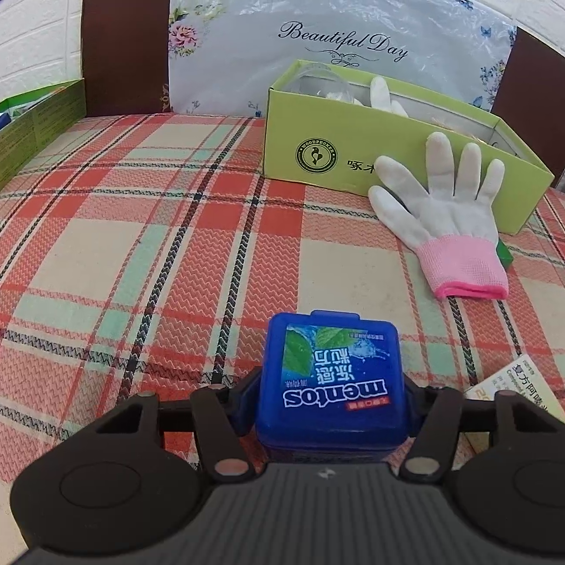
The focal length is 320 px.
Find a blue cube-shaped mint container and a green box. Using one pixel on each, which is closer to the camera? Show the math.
Blue cube-shaped mint container: pixel (331, 399), depth: about 10.4 cm
Green box: pixel (346, 134), depth: about 24.1 cm
Comparison: 10.4 < 24.1
Closer: blue cube-shaped mint container
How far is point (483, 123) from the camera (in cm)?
34.6
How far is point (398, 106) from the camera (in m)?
0.338
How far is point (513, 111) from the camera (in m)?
0.385
